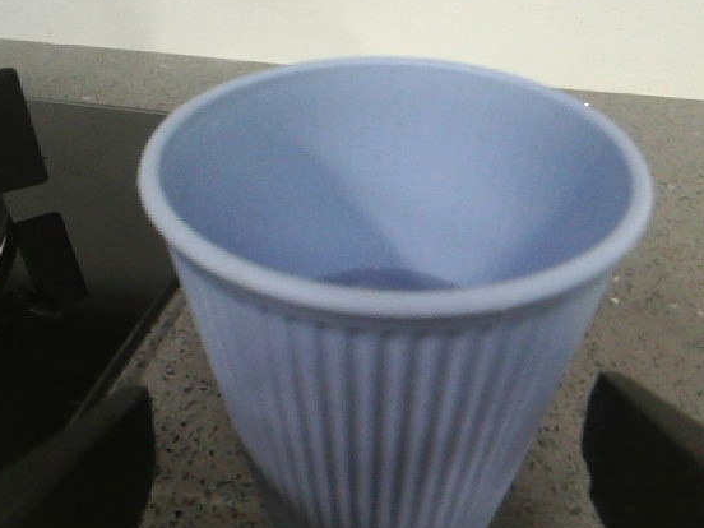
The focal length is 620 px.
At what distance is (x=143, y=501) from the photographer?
9.9 cm

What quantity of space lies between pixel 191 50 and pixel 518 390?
1.324 ft

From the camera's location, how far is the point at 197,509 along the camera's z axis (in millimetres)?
172

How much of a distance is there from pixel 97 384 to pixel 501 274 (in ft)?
0.443

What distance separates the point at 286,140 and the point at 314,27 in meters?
0.299

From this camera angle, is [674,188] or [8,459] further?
[674,188]

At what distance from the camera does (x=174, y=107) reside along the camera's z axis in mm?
376

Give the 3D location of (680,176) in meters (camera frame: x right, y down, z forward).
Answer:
(0.172, -0.046, 0.324)

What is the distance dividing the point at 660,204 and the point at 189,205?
0.860 feet

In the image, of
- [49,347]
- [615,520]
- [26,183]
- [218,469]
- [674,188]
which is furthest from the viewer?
[674,188]

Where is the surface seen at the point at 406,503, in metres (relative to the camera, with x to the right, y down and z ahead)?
(0.010, 0.044, 0.115)

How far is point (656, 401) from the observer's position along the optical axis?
0.324ft

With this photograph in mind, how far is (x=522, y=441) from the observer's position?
0.390 feet

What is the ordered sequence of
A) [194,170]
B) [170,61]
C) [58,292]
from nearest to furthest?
[194,170], [58,292], [170,61]

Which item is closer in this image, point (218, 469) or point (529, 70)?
point (218, 469)

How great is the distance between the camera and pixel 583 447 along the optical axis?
4.14 inches

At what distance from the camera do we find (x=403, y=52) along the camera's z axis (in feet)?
1.335

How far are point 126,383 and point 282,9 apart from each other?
0.936ft

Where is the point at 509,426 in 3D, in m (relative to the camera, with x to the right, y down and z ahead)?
(0.027, 0.028, 0.107)

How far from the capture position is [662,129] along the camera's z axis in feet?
1.192

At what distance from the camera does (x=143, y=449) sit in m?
0.098

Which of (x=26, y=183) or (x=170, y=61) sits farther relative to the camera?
(x=170, y=61)

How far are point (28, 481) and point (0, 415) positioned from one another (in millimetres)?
131
